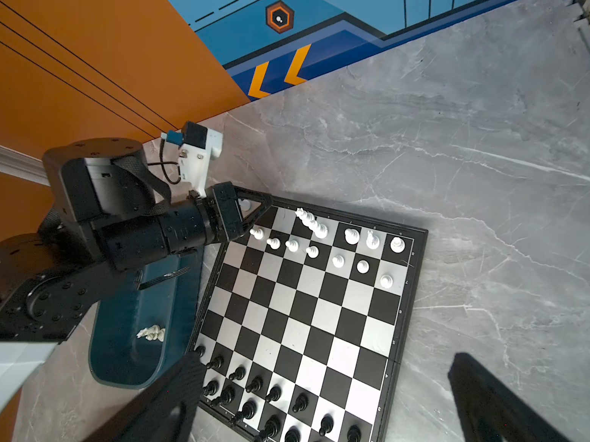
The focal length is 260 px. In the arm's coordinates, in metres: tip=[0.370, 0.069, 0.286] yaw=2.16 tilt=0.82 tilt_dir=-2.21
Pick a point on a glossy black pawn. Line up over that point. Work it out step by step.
Glossy black pawn: at (354, 433)
Where the gripper would land: (389, 320)
Offset right in the picture ≈ -0.048 m
Offset up in the picture ≈ -0.118 m
Picture right, in the arm's axes = (cos(yaw), sin(yaw)) = (cos(2.16), sin(2.16)) = (-0.556, 0.831)
Picture up, in the arm's axes = (-sin(yaw), cos(yaw)) = (-0.831, -0.556)
Move = offset right × picture right + offset up × picture up = -0.048 × (-0.556, 0.831) + (-0.118) × (-0.831, -0.556) = (0.125, 0.026) m
Target = tip + move = (0.370, 0.069) + (0.125, 0.026) = (0.495, 0.095) m
Length of the move = √(0.125² + 0.026²) = 0.128 m
Lined up before moving (within 0.02 m)? 0.128 ≥ 0.02, so no
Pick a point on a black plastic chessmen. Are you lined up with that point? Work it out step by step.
Black plastic chessmen: at (271, 430)
Where the gripper would land: (389, 320)
Offset right in the picture ≈ -0.156 m
Offset up in the picture ≈ -0.127 m
Picture right, in the arm's axes = (cos(yaw), sin(yaw)) = (cos(2.16), sin(2.16)) = (-0.556, 0.831)
Picture up, in the arm's axes = (-sin(yaw), cos(yaw)) = (-0.831, -0.556)
Move = offset right × picture right + offset up × picture up = -0.156 × (-0.556, 0.831) + (-0.127) × (-0.831, -0.556) = (0.192, -0.059) m
Target = tip + move = (0.370, 0.069) + (0.192, -0.059) = (0.562, 0.010) m
Length of the move = √(0.192² + (-0.059)²) = 0.201 m
Lined up (within 0.02 m)? 0.201 ≥ 0.02, so no
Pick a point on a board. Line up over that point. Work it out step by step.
Board: at (304, 321)
Where the gripper would land: (389, 320)
Offset right in the picture ≈ -0.117 m
Offset up in the picture ≈ -0.004 m
Picture right, in the arm's axes = (cos(yaw), sin(yaw)) = (cos(2.16), sin(2.16)) = (-0.556, 0.831)
Picture up, in the arm's axes = (-sin(yaw), cos(yaw)) = (-0.831, -0.556)
Move = offset right × picture right + offset up × picture up = -0.117 × (-0.556, 0.831) + (-0.004) × (-0.831, -0.556) = (0.068, -0.095) m
Target = tip + move = (0.370, 0.069) + (0.068, -0.095) = (0.438, -0.026) m
Length of the move = √(0.068² + (-0.095)²) = 0.117 m
Lined up before moving (within 0.02 m)? 0.117 ≥ 0.02, so no
